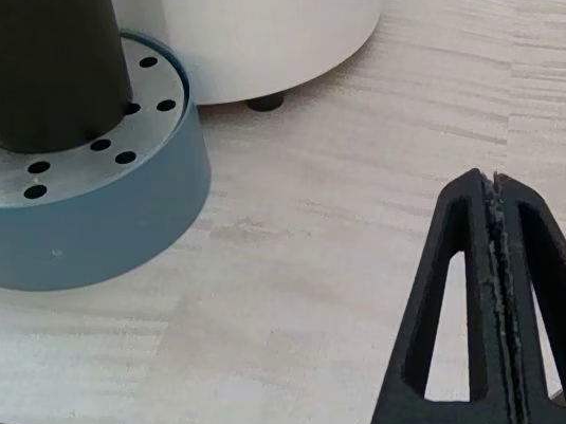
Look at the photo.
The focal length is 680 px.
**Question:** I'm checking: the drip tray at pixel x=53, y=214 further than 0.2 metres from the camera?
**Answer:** Yes

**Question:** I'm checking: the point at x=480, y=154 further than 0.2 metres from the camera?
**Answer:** Yes

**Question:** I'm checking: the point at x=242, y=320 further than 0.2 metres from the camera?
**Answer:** Yes

